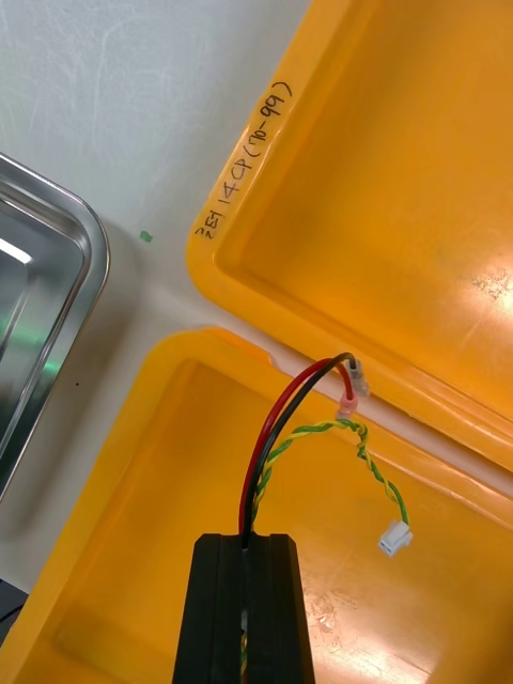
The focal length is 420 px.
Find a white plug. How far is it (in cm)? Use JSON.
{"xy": [394, 541], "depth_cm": 28.4}
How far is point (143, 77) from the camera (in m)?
0.255
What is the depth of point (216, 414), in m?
0.284
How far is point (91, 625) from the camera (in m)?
0.320
